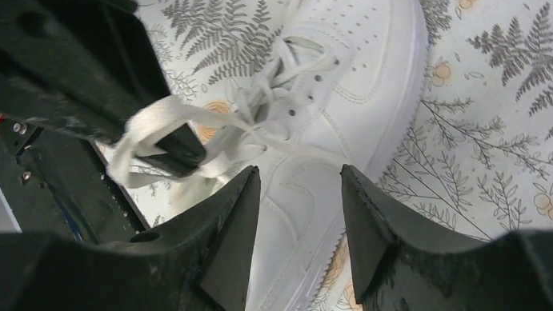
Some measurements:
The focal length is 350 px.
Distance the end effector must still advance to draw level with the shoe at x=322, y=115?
Roughly 2.1 inches ahead of the tips.

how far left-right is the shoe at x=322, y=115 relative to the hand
Looks like 0.5 inches to the right.

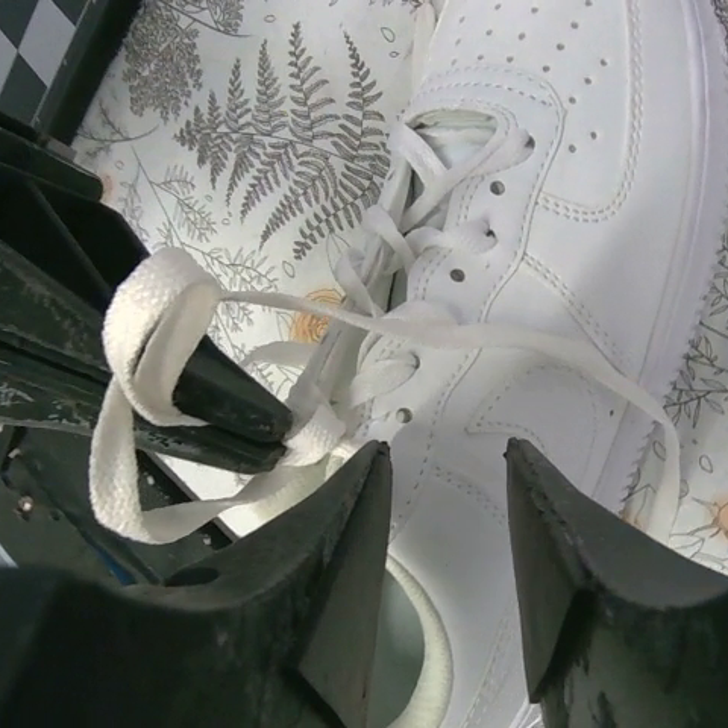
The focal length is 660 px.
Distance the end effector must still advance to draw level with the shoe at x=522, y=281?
Roughly 1.8 inches ahead of the tips.

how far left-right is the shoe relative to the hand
Looks like 0.8 inches to the right.

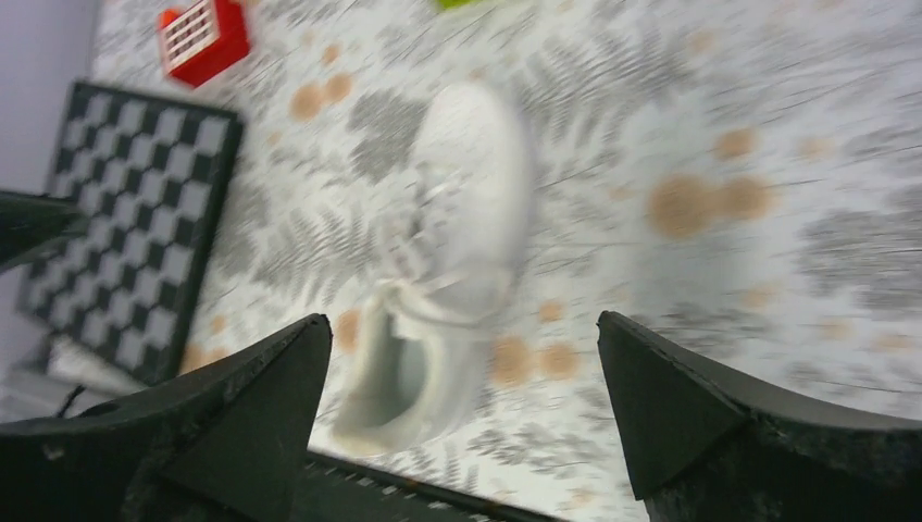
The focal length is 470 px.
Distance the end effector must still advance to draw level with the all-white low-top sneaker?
Roughly 5.9 inches ahead of the tips.

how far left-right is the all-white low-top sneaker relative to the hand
Looks like 0.3 inches to the left.

